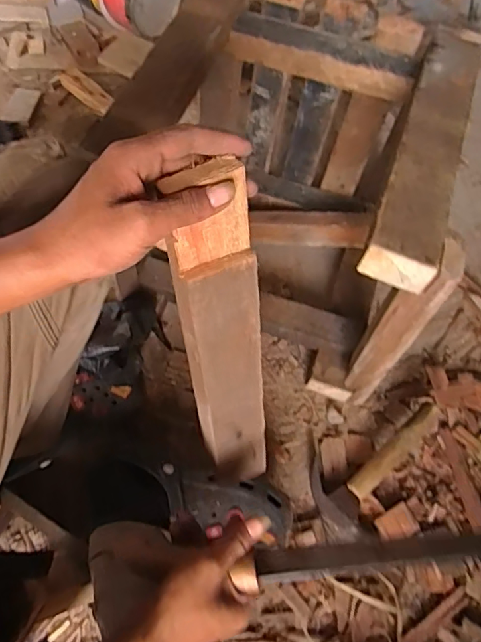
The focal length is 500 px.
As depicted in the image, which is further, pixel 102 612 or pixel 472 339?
pixel 472 339

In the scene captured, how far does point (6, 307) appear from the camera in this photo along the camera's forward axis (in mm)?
298

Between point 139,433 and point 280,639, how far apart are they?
0.31m

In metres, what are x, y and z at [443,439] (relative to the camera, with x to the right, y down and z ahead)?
(0.293, 0.170, 0.780)

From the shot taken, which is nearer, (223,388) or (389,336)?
(223,388)

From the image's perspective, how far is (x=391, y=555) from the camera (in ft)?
1.48

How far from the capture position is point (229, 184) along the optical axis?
30.6 cm

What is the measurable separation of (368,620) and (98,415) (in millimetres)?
430

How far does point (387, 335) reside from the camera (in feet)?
1.93

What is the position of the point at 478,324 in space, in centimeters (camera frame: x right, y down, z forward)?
(39.1, 0.3, 87.9)

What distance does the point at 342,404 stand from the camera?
0.80 m

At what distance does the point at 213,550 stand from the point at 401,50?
623 mm

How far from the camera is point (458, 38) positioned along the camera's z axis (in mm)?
626

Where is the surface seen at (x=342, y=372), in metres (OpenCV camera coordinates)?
(0.147, 0.073, 0.765)

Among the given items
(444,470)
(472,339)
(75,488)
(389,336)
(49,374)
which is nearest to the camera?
(49,374)

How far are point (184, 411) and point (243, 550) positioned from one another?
32.7 centimetres

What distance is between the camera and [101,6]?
1142 millimetres

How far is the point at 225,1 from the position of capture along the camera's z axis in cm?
63.3

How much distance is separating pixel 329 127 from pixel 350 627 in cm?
70.2

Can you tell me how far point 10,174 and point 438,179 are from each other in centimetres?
39.8

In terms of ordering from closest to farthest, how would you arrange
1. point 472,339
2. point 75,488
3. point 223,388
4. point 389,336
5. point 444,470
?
point 223,388, point 389,336, point 75,488, point 444,470, point 472,339

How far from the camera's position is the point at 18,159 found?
35.9 centimetres
